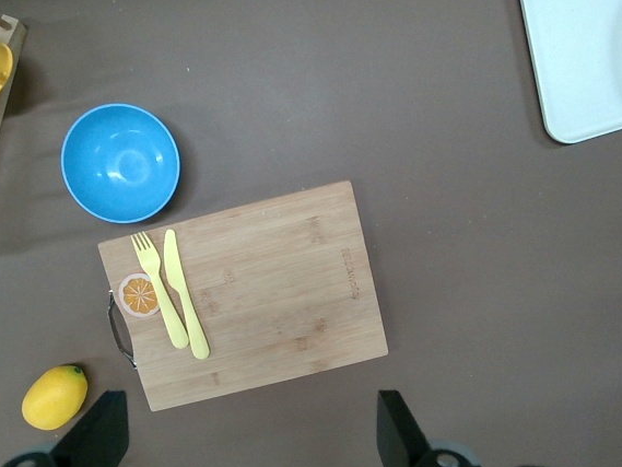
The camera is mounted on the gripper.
jaw tips to the orange located at <137, 294> forward along the tool axis	37.1 cm
the orange located at <137, 294> horizontal side vs hand	left
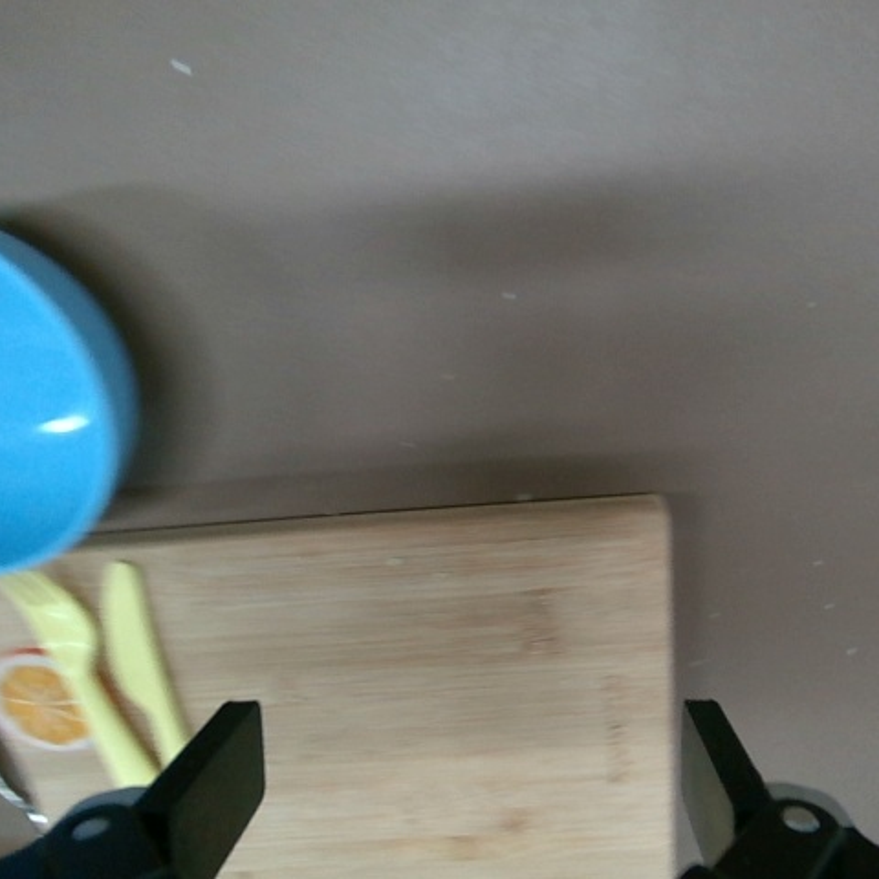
jaw tips to the cutting board located at <458, 669> forward along the tool axis	15.5 cm
the cutting board located at <458, 669> horizontal side vs hand	left
